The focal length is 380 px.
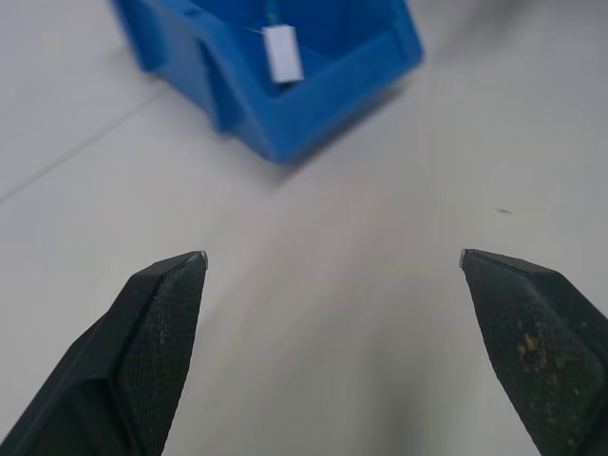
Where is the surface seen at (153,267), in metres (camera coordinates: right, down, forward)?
(-0.034, 0.009, 0.085)

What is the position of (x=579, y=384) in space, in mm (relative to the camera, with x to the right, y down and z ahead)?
(45, 25, 61)

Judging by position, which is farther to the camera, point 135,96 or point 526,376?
point 135,96

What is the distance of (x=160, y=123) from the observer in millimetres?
238

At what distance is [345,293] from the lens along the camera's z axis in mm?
168

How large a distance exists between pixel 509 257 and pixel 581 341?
0.03m

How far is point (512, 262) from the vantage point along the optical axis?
84 millimetres

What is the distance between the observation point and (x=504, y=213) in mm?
186

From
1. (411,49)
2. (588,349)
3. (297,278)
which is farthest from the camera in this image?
(411,49)

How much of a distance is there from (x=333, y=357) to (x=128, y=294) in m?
0.10

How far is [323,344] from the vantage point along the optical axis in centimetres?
15.6

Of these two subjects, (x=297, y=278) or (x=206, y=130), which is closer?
(x=297, y=278)

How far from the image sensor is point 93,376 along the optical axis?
0.185ft

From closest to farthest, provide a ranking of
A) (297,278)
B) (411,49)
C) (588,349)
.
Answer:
1. (588,349)
2. (297,278)
3. (411,49)

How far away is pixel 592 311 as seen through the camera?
0.07 meters

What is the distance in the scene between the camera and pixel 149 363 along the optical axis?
6.7 cm

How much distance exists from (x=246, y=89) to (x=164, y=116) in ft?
0.27

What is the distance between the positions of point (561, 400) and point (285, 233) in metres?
0.14

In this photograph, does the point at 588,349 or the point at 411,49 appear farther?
the point at 411,49

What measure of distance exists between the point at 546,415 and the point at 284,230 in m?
0.14

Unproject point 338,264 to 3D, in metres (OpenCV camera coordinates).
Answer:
(0.016, 0.017, 0.177)

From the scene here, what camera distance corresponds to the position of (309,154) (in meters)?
0.22

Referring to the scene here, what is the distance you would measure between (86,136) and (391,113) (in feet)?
0.63
